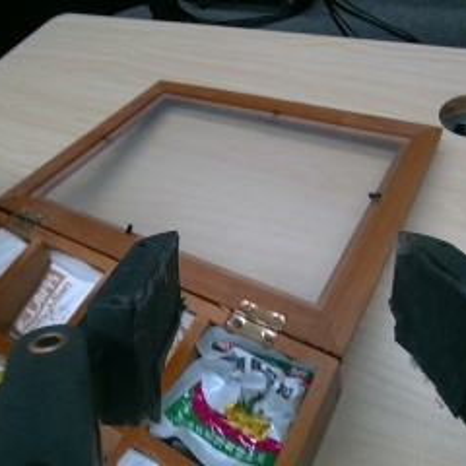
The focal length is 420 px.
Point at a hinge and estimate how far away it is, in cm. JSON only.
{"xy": [257, 323], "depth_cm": 19.7}
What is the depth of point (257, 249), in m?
0.283
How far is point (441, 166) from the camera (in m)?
0.295
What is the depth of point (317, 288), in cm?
25.7
